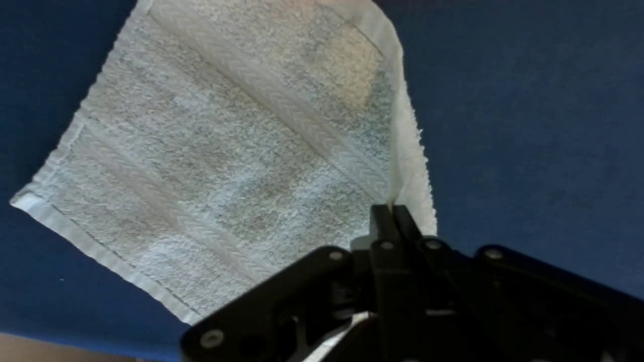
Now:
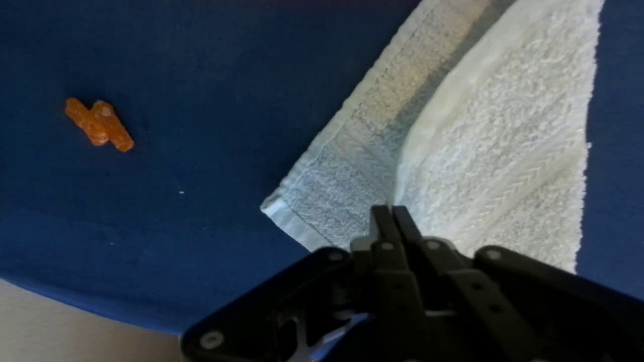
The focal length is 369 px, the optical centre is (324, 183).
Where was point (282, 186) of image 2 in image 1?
[33, 182]
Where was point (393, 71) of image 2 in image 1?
[117, 75]
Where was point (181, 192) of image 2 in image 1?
out of view
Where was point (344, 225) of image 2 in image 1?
[102, 221]
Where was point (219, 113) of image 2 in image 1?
out of view
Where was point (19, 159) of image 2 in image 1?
out of view
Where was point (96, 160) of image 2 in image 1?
out of view
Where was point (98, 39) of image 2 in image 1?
out of view
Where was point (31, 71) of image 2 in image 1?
out of view
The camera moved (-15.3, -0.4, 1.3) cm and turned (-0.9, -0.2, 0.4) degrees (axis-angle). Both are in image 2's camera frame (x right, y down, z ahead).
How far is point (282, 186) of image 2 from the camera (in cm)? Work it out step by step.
Match in image 1: (33, 182)
Lens distortion: small
Corrected for the turn = (33, 182) rotated by (0.9, 0.2, -0.4) degrees = (35, 178)
Shift in x = 35 - 282 = -247 px
Pixels from centre = 35 - 324 = -289 px
Depth = (focal length * move right - pixels from centre * move ahead) / shift = (369 * (-15.3) - (-289) * 1.3) / (-247) = (-5645.7 - (-375.7)) / (-247) = -5270 / (-247) = 21.3 cm
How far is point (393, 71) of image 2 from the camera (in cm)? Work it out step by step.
Match in image 1: (117, 75)
Lens distortion: small
Corrected for the turn = (117, 75) rotated by (0.9, 0.2, -0.4) degrees = (117, 70)
Shift in x = 117 - 393 = -276 px
Pixels from centre = 117 - 324 = -207 px
Depth = (focal length * move right - pixels from centre * move ahead) / shift = (369 * (-15.3) - (-207) * 1.3) / (-276) = (-5645.7 - (-269.1)) / (-276) = -5376.6 / (-276) = 19.5 cm
